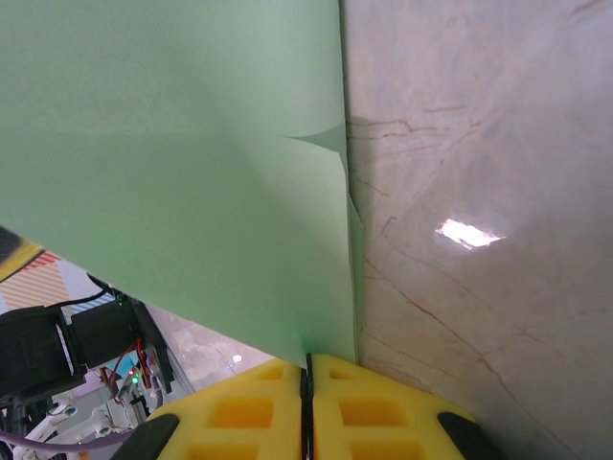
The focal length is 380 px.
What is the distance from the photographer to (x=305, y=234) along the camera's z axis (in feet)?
0.26

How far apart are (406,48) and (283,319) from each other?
0.06m

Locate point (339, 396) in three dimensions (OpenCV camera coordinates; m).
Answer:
(0.007, 0.030, 0.069)

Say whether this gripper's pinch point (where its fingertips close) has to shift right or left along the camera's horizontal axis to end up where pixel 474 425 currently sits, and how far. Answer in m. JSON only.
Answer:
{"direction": "right", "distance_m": 0.026}

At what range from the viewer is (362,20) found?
0.187 ft

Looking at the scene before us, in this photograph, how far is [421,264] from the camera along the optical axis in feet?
0.20

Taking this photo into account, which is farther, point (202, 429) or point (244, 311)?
point (244, 311)

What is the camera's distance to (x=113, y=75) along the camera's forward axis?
0.07 metres

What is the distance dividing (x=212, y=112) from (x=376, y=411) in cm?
6.5

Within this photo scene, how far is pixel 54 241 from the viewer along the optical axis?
66 mm

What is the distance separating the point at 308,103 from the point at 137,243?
0.04 m

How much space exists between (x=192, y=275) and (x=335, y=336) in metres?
0.04

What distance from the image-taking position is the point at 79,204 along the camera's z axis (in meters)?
0.07

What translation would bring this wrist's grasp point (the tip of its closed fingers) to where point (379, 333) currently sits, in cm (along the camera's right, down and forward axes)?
(1.4, -1.4, -1.6)

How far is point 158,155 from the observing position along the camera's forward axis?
7.3cm

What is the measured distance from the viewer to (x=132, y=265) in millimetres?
74

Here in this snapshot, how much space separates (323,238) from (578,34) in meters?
0.05

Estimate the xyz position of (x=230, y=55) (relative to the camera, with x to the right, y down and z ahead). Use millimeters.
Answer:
(-13, -33, 70)

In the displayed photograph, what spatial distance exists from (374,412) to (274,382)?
20 millimetres

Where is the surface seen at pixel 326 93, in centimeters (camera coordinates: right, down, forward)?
(0.4, -2.4, 6.6)

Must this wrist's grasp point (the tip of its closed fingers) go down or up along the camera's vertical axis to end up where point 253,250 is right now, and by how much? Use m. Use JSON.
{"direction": "up", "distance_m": 0.031}

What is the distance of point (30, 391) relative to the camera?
34.2 centimetres

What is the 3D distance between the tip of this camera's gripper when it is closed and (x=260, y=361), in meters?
0.06
